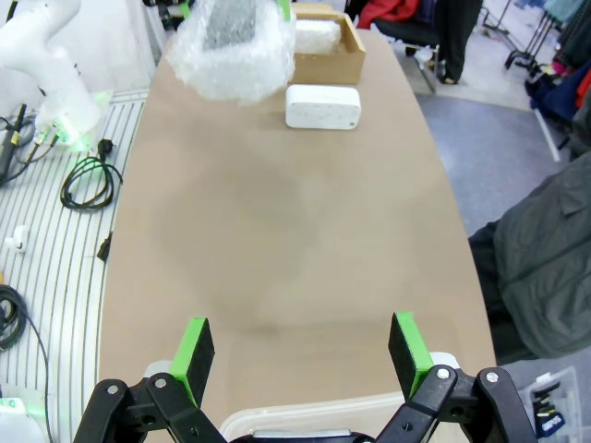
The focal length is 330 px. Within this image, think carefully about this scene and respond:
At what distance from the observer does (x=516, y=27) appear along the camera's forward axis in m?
3.04

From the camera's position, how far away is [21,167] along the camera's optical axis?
706 millimetres

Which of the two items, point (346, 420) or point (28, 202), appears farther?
point (28, 202)

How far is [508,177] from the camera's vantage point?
72.92 inches

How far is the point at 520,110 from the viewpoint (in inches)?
88.10

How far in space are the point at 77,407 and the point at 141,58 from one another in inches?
72.43

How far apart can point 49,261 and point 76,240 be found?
0.08 metres

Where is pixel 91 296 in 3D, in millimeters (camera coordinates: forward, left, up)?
(573, 405, -136)

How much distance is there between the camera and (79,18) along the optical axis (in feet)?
3.89

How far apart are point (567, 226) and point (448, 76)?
2.19 metres

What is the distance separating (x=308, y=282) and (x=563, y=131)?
3011 mm

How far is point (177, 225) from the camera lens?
0.51 m

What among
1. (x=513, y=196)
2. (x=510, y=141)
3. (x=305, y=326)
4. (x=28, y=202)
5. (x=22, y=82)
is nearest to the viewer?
(x=305, y=326)

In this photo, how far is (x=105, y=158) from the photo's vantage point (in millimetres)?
714

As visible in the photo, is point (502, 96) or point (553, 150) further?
point (502, 96)

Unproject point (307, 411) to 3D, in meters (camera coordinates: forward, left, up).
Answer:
(0.323, -0.012, -0.195)

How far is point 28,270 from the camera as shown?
1.909 ft

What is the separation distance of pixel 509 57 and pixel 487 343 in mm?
3281

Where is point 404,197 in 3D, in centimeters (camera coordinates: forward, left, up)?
(56.4, -18.9, 5.3)

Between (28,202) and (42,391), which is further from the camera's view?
(28,202)

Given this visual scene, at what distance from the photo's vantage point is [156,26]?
1.79 m

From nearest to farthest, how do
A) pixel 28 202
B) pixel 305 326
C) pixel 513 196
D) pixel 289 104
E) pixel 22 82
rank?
pixel 305 326
pixel 289 104
pixel 28 202
pixel 22 82
pixel 513 196

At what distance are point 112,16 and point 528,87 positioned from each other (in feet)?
10.78
